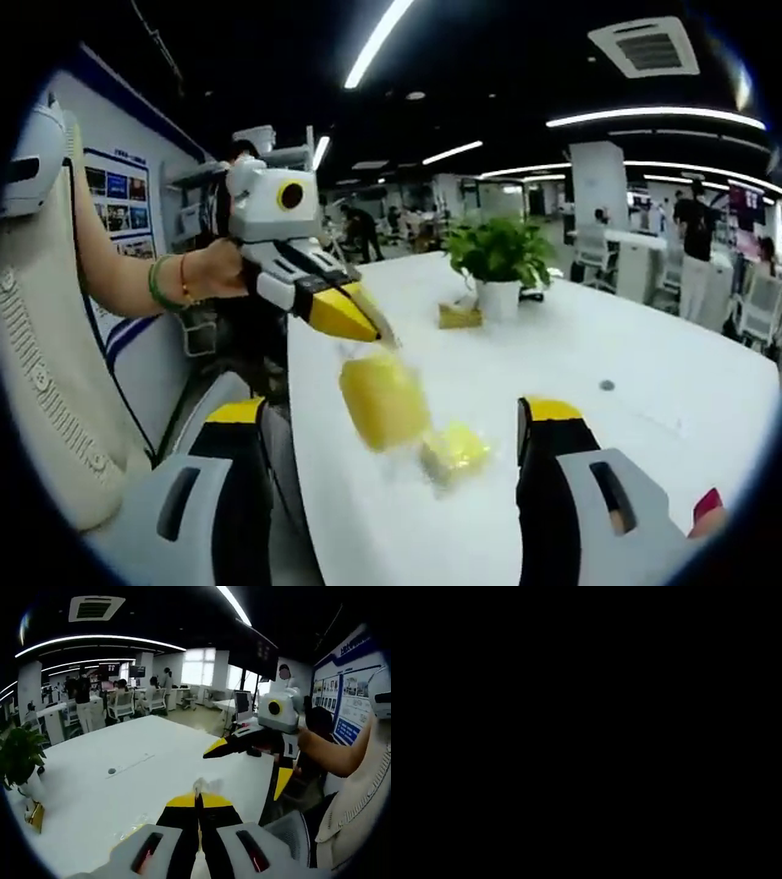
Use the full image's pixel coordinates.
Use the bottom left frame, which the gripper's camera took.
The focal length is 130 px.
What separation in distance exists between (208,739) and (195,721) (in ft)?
9.307

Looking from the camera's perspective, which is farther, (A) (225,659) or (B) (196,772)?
(A) (225,659)

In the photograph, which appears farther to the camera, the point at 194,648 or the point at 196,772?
the point at 194,648

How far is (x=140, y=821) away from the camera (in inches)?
11.81

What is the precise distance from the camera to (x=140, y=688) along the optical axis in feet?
11.533

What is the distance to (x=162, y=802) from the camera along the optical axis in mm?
391

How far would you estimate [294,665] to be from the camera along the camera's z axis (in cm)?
306.3

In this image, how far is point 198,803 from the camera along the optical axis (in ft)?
0.322

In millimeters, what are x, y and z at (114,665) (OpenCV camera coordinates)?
(-2162, -1733, 2509)

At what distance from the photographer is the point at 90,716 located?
2067 mm

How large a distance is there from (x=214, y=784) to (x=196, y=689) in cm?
492.5

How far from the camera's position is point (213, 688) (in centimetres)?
509.7

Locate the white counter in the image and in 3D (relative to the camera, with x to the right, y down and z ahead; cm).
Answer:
[122,788], at (-29.5, 21.7, 40.6)

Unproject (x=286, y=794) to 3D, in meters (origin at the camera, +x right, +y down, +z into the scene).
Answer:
(0.784, 0.547, 0.846)

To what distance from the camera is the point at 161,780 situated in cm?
49.0

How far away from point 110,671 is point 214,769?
11.416ft

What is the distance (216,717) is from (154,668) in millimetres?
4784
